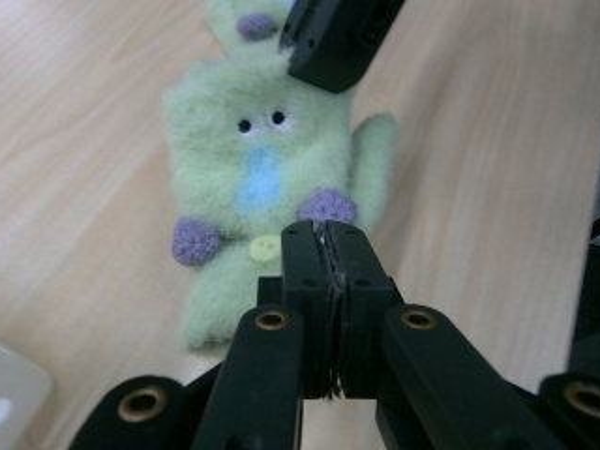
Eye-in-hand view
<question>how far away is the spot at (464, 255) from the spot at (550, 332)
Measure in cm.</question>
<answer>That's roughly 3.8 cm.</answer>
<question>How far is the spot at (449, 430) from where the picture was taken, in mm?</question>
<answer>Roughly 48 mm from the viewpoint.</answer>
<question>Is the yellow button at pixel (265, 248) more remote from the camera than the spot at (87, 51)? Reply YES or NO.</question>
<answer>NO</answer>
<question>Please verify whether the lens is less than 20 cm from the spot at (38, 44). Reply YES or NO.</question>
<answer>NO</answer>
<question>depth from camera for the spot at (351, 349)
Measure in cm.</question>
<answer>Its depth is about 7.4 cm.</answer>
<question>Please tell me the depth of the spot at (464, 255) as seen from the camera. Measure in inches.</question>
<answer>Roughly 6.3 in.</answer>
